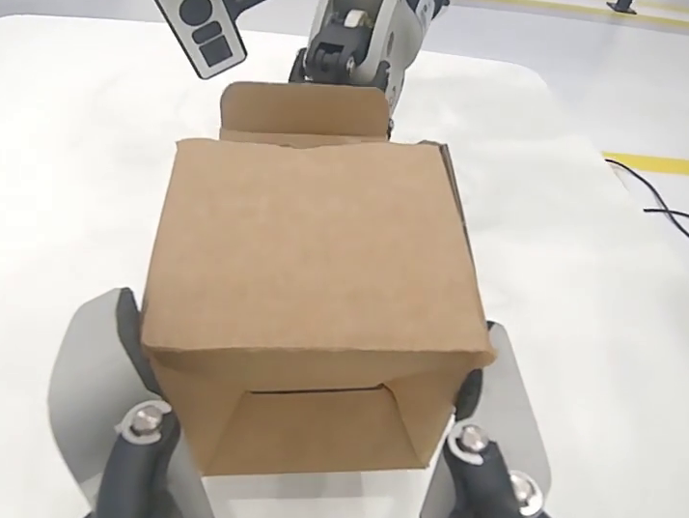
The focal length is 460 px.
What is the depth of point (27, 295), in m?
0.243
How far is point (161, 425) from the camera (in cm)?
8.7
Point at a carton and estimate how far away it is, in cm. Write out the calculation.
Position in the image: (314, 262)
Edge pixels: (144, 307), (482, 307)
Apparent size = 482 - 144 = 338 px
Real size: about 7.6 cm
Distance from the camera = focal length * real size / apparent size = 460 * 7.6 / 338 = 10.3 cm
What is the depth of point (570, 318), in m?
0.274
